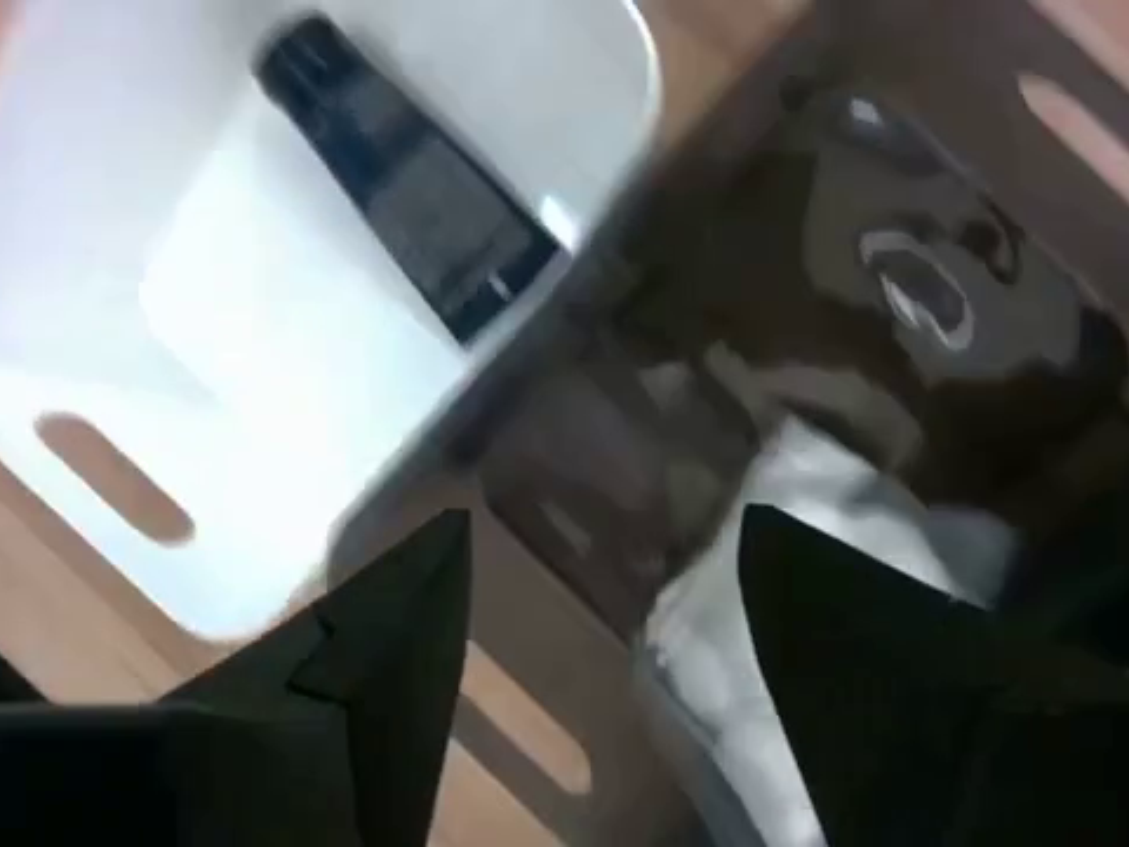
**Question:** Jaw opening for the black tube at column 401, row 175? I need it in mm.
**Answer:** Around 33 mm across.

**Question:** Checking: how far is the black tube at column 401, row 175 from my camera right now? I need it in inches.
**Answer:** Around 8.9 in.

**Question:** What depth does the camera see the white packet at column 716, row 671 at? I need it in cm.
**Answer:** Close to 19.5 cm.

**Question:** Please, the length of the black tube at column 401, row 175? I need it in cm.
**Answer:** I'd put the black tube at column 401, row 175 at 10.0 cm.

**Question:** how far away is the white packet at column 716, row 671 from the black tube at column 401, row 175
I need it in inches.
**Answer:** About 6.5 in apart.

